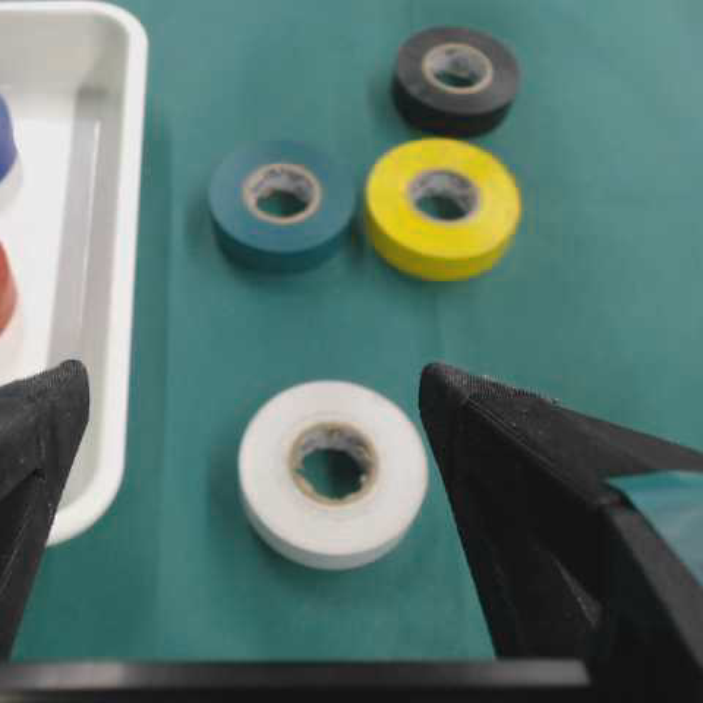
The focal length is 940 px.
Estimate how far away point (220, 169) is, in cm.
47.0
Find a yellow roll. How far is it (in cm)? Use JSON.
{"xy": [431, 248], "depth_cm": 44.4}
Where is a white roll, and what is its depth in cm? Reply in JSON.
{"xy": [318, 530], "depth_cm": 37.1}
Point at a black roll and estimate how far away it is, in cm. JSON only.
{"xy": [454, 88], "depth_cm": 50.1}
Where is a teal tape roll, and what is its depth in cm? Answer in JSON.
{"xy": [265, 237], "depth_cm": 44.5}
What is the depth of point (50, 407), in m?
0.142
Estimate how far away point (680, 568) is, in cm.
9.2
